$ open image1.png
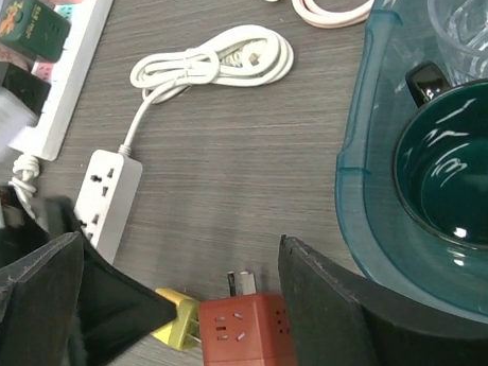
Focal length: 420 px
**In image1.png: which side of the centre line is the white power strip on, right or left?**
Left

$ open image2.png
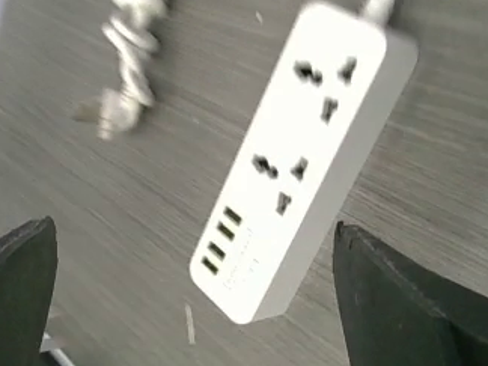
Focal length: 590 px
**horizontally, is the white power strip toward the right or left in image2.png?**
Right

